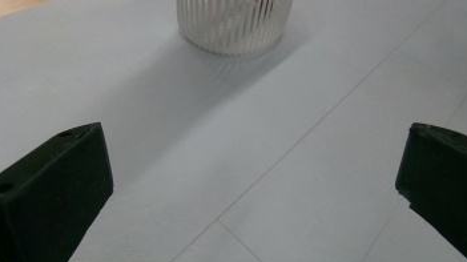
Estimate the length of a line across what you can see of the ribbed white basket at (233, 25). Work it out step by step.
Actual size ~ 10.9 cm
Edge pixels: (180, 27), (285, 27)
Size in the image = 285 - 180 = 105 px
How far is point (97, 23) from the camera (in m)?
0.301
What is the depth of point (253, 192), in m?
0.219
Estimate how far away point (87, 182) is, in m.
0.077
